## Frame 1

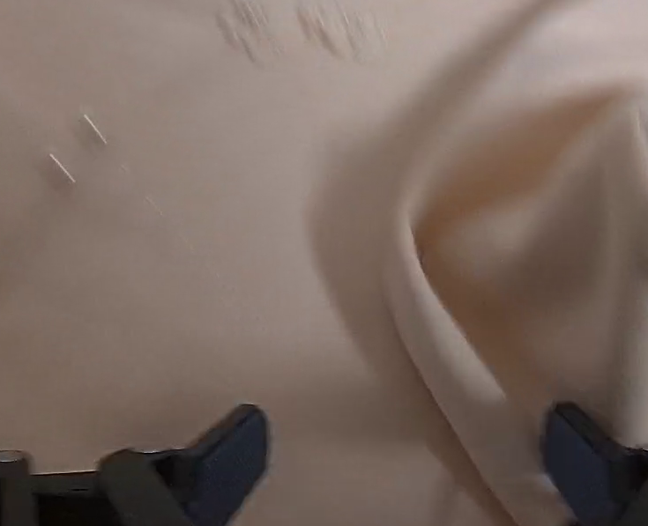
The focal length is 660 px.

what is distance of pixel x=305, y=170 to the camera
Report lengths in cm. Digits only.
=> 21.2
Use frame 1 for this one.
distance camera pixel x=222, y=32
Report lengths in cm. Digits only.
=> 22.9
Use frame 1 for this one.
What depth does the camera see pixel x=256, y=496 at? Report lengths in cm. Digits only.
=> 16.6
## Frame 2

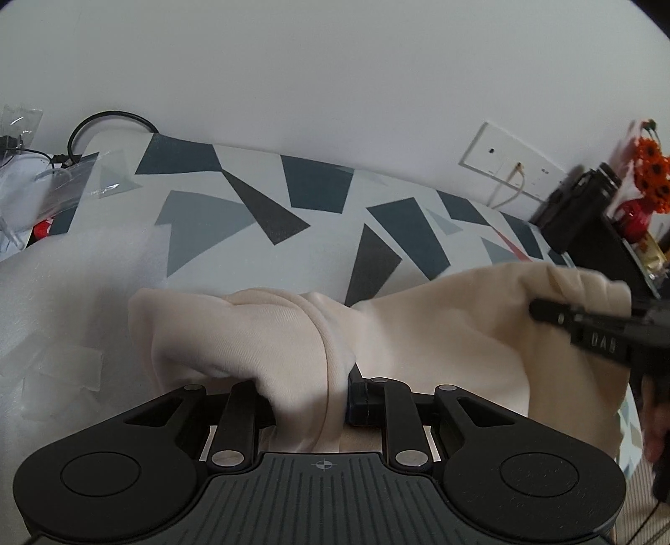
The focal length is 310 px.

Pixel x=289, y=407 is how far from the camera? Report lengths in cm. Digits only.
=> 9.1
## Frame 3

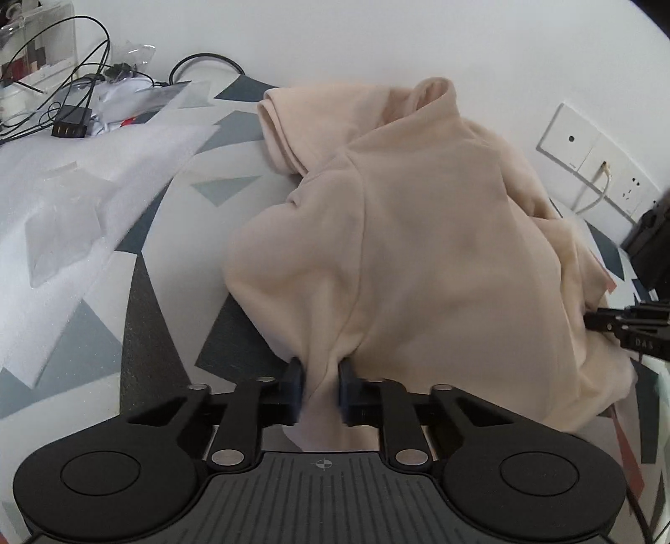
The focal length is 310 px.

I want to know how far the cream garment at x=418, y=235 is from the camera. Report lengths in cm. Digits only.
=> 15.2
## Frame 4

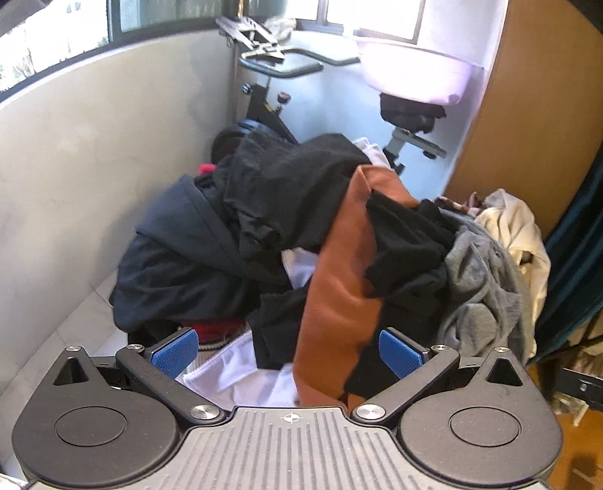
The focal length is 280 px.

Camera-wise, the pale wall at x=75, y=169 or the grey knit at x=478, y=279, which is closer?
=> grey knit
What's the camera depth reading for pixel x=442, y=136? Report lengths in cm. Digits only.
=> 82.3
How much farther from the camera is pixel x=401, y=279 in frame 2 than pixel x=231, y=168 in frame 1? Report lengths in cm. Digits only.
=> 13.3
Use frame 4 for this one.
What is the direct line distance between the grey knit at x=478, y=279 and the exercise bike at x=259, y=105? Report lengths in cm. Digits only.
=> 101.9
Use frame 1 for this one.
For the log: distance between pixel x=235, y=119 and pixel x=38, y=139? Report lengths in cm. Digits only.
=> 6.6
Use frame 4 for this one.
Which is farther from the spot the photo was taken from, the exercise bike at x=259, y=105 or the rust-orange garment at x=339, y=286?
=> exercise bike
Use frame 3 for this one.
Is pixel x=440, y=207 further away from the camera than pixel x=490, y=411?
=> Yes.
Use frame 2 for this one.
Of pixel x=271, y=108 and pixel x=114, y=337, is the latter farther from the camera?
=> No.
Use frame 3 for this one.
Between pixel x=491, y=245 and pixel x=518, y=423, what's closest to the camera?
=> pixel x=518, y=423
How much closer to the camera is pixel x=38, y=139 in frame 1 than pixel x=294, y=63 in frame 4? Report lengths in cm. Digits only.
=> 84.9
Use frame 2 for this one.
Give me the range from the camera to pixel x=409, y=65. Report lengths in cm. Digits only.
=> 33.1
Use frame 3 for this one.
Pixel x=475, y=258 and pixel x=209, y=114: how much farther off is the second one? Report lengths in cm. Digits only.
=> 19.8
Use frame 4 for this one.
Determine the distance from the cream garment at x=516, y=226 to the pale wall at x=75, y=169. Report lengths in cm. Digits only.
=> 132.3
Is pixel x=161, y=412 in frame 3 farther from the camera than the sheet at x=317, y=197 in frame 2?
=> No.
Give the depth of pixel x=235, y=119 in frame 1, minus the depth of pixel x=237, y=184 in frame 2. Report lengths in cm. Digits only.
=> -13.4
